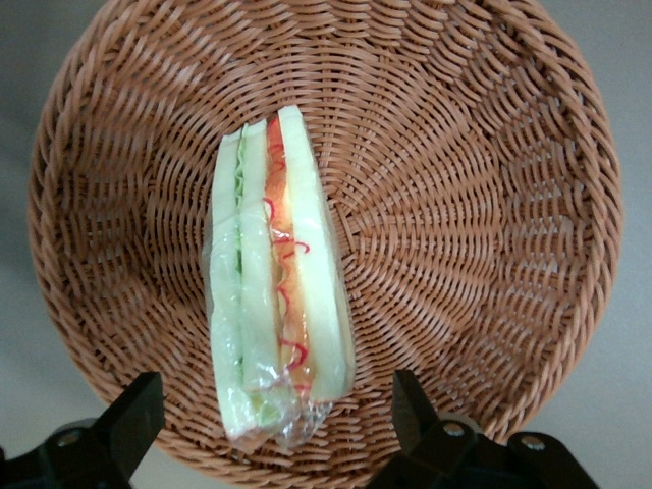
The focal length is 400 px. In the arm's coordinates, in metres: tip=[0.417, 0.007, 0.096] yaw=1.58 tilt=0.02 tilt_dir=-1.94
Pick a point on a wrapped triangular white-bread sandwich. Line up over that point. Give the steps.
Wrapped triangular white-bread sandwich: at (273, 307)
Spot straight below the gripper: (299, 376)
Offset right in the picture ≈ -0.009 m
Offset up in the picture ≈ 0.032 m
Picture right, in the arm's axes = (cos(yaw), sin(yaw)) = (cos(1.58), sin(1.58)) = (-0.009, 1.000)
Picture up, in the arm's axes = (-sin(yaw), cos(yaw)) = (-1.000, -0.009)
Move = offset right × picture right + offset up × picture up = -0.009 × (-0.009, 1.000) + 0.032 × (-1.000, -0.009) = (-0.032, -0.009) m
Target = tip + move = (0.417, 0.007) + (-0.032, -0.009) = (0.385, -0.002) m
Distance to move = √((-0.032)² + (-0.009)²) = 0.033 m
Lined up before the move (within 0.02 m)? 0.033 ≥ 0.02, so no
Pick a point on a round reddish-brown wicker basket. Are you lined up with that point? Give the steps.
Round reddish-brown wicker basket: at (489, 204)
Spot straight below the gripper: (299, 376)
Offset right in the picture ≈ 0.105 m
Offset up in the picture ≈ 0.066 m
Picture right, in the arm's axes = (cos(yaw), sin(yaw)) = (cos(1.58), sin(1.58)) = (-0.009, 1.000)
Picture up, in the arm's axes = (-sin(yaw), cos(yaw)) = (-1.000, -0.009)
Move = offset right × picture right + offset up × picture up = 0.105 × (-0.009, 1.000) + 0.066 × (-1.000, -0.009) = (-0.067, 0.104) m
Target = tip + move = (0.417, 0.007) + (-0.067, 0.104) = (0.350, 0.111) m
Distance to move = √((-0.067)² + 0.104²) = 0.124 m
Lined up (within 0.02 m)? 0.124 ≥ 0.02, so no
